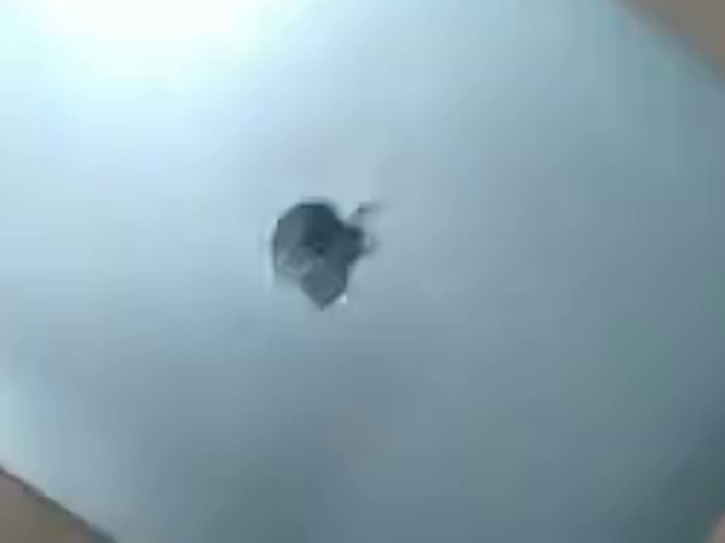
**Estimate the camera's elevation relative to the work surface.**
About 0.324 m.

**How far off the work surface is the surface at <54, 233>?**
About 0.000 m.

